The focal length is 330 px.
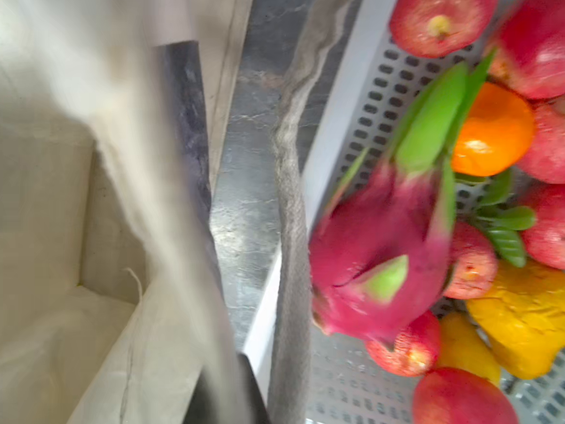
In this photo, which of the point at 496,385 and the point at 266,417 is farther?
the point at 496,385

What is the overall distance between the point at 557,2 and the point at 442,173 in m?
0.103

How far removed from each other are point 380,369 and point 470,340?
0.075 meters

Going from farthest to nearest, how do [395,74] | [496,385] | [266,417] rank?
[496,385]
[395,74]
[266,417]

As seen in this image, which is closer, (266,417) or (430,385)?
(266,417)

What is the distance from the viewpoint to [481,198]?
292mm

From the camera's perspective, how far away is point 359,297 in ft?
0.704

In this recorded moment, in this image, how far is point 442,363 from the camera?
301 millimetres

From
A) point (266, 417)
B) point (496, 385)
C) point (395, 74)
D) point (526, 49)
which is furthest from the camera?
point (496, 385)

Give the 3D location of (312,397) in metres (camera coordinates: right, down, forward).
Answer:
(0.019, 0.133, 0.273)

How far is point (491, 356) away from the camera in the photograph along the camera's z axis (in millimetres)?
304

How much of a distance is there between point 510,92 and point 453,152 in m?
0.056

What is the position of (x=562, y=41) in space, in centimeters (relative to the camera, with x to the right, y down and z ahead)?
(14.9, -8.8, 20.3)

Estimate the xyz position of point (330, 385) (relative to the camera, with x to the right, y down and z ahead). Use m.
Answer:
(0.035, 0.130, 0.288)

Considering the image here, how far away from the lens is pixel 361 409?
0.284 metres

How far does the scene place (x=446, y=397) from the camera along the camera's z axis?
261 mm

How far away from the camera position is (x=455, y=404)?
0.840ft

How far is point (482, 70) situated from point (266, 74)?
135mm

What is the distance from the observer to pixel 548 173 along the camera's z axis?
248 mm

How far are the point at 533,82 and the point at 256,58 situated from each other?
174 millimetres

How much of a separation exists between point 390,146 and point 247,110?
11.0cm

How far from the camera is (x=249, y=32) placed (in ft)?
0.791

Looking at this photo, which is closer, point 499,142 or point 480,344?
point 499,142
